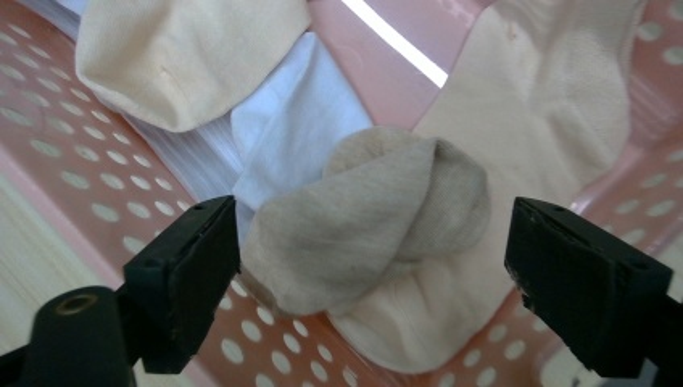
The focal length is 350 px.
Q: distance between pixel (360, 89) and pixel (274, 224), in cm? 8.7 centimetres.
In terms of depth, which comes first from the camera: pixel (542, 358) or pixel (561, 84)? Pixel (542, 358).
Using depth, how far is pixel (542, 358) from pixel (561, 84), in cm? 11.6 centimetres.
